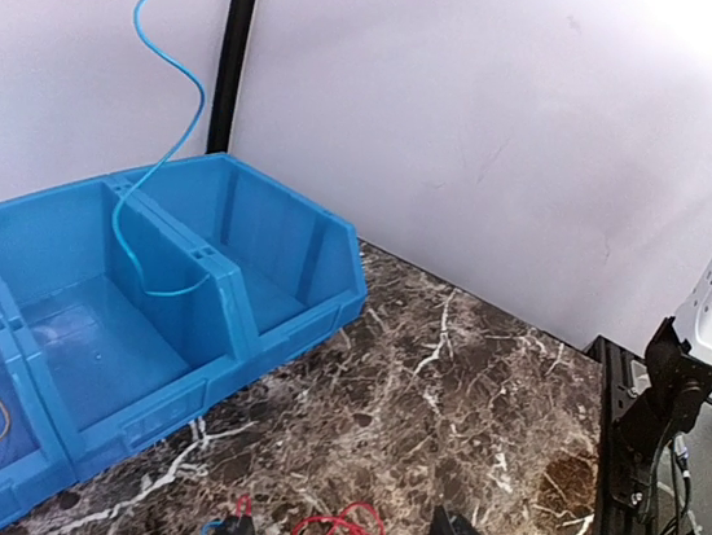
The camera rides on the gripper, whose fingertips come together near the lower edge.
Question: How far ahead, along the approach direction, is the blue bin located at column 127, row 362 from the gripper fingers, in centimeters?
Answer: 24.0

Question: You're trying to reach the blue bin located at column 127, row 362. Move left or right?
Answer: left

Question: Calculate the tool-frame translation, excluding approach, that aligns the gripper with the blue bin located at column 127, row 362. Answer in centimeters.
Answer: left: 18.4 / down: 10.8

